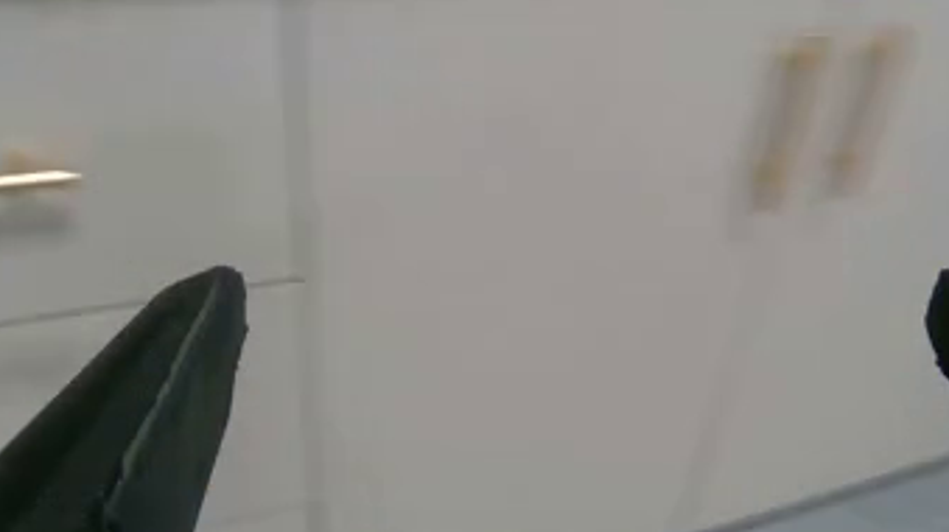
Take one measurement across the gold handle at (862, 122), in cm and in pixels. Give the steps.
Real span ≈ 15.2 cm
Opposite edges: (840, 194), (892, 29)
Span in pixels = √((892 − 840)² + (194 − 29)²) = 173 px
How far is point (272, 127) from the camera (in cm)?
54.7
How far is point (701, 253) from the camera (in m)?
0.793
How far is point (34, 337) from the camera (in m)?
0.563
